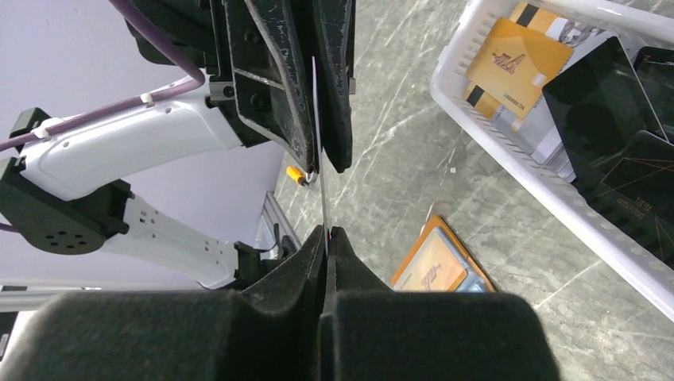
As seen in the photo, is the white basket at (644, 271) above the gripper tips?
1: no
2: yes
1
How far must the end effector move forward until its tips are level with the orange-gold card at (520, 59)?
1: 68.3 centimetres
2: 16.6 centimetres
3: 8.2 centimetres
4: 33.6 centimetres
2
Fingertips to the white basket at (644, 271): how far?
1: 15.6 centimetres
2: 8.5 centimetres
1
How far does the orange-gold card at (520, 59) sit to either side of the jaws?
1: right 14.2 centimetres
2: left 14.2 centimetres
1
